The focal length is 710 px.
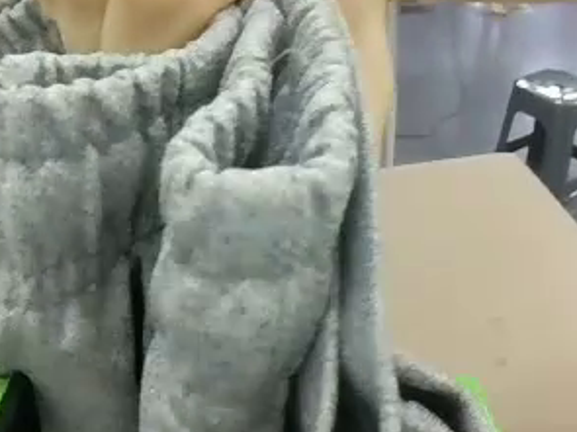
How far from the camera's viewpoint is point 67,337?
4.36 inches

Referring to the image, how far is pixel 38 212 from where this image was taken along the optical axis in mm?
103

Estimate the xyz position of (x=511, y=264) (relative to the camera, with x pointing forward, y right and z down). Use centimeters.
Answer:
(77.1, 25.1, 5.6)

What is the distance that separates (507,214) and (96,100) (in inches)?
31.79

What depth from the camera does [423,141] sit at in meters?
2.819

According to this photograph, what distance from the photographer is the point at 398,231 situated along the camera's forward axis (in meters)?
0.833

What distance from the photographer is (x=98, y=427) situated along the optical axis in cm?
11.7

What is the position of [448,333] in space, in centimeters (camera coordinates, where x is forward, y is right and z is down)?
(69.0, 16.0, 11.7)

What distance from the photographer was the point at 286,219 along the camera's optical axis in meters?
0.090

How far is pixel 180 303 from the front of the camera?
0.093 meters

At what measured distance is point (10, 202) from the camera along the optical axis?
0.336 feet

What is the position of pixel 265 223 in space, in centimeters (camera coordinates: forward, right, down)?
(8.9, -0.3, 0.1)

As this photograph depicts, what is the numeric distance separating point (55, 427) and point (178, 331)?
0.138 feet

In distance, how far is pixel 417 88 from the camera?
3.220 metres
